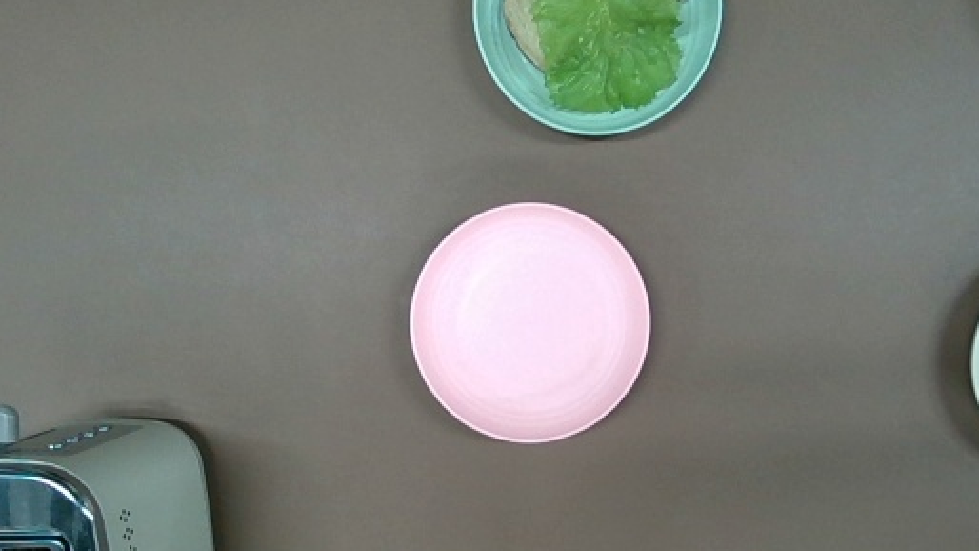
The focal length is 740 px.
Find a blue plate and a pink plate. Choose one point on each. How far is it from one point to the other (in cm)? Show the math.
Blue plate: at (488, 2), depth ≈ 59.5 cm
Pink plate: at (530, 311), depth ≈ 63.5 cm
Difference in the image plane ≈ 25.0 cm
Depth difference = 63.5 - 59.5 = 4.0 cm
Distance = √(difference in the image plane² + depth difference²) = √(25.0² + 4.0²) = 25.3 cm
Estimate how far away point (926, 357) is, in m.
0.635
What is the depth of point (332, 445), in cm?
65.2
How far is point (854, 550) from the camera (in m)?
0.655
